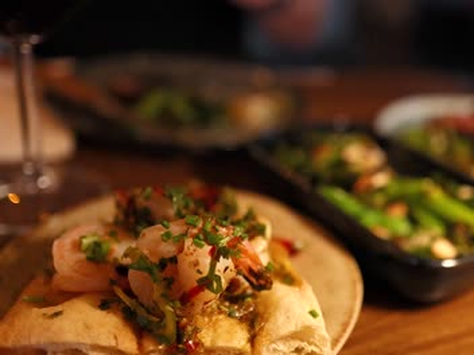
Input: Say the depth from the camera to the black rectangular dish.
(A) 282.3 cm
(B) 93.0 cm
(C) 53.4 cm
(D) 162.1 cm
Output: (C) 53.4 cm
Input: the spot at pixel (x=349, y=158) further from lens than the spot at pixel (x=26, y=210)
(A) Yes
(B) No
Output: (A) Yes
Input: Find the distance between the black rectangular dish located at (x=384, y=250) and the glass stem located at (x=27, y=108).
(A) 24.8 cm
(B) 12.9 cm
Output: (A) 24.8 cm
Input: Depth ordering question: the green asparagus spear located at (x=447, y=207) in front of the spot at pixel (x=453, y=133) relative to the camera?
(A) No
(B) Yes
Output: (B) Yes
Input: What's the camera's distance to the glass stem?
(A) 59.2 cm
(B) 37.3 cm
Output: (A) 59.2 cm
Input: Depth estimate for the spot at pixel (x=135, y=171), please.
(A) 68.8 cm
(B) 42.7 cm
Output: (A) 68.8 cm
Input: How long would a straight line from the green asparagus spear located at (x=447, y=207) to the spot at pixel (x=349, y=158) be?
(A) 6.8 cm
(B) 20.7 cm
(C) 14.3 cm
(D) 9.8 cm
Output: (D) 9.8 cm
